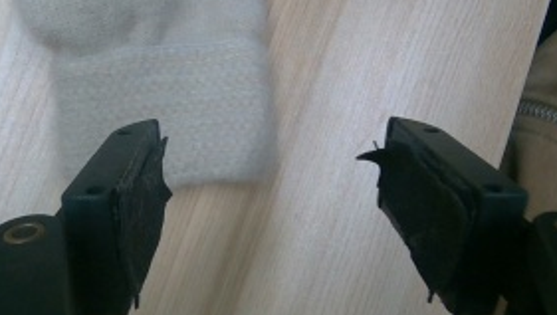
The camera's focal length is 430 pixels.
I'm trying to tell which is farther from the camera, the spot at pixel [478, 179] or the spot at pixel [550, 125]. Use a full sentence.
Answer: Of the spot at pixel [478, 179] and the spot at pixel [550, 125], the camera is farther from the spot at pixel [550, 125].
What's the camera's distance to the spot at pixel [44, 90] in millimeters? Use a full sentence.
Answer: Along the camera's viewing axis, the spot at pixel [44, 90] is 155 mm out.
What distance is there between the spot at pixel [86, 274] and the spot at pixel [478, 179] in millimeters? Use a full sentence.
Answer: The straight-line distance between the spot at pixel [86, 274] and the spot at pixel [478, 179] is 73 mm.
How far is the spot at pixel [108, 12] from where the picture was taken in millimeters? Use a full sentence.
Answer: The distance between the lens and the spot at pixel [108, 12] is 160 mm.
Which is closer to where the photo was taken from, the spot at pixel [58, 88] or the spot at pixel [86, 274]? Use a full sentence.
Answer: For the spot at pixel [58, 88] versus the spot at pixel [86, 274], closer to the camera is the spot at pixel [86, 274].
how about the spot at pixel [20, 30], is it farther than 300 mm from the camera
Return a boolean.
Answer: false
